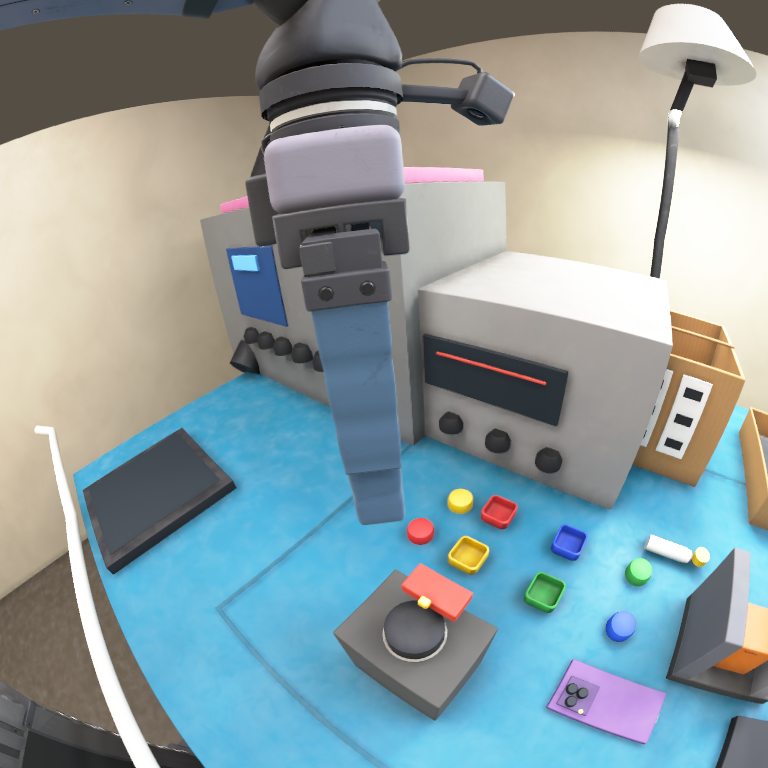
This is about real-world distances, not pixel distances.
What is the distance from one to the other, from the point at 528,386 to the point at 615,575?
0.335 m

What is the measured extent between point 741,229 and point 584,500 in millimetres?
1115

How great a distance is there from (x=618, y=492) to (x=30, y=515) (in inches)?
86.66

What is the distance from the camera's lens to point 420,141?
1.352 metres

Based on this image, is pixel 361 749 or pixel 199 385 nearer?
pixel 361 749

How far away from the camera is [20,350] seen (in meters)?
0.941

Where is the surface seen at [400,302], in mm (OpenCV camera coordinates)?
(27, -134, 584)

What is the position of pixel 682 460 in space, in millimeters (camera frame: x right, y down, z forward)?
(572, 147, 514)

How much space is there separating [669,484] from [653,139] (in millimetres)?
1103

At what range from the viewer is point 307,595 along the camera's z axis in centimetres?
46.5

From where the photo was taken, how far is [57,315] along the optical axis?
104.9 centimetres

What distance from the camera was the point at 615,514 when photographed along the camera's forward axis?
20.16 inches

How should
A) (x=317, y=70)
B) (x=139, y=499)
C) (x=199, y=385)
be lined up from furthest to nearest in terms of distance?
(x=199, y=385) > (x=139, y=499) > (x=317, y=70)

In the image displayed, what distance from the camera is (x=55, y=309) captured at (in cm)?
103.5

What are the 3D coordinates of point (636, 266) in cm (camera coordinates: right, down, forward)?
(92.0, -42.8, 104.2)

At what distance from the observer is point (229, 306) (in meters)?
1.027

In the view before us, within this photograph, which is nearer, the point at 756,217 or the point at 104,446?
the point at 756,217

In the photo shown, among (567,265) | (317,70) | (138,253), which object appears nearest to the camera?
(317,70)

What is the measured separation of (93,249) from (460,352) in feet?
5.025

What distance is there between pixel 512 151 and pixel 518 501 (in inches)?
49.85

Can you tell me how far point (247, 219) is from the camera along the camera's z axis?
76.1 cm

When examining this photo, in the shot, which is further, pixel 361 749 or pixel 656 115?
pixel 656 115

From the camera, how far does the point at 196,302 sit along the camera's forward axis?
61.88 inches
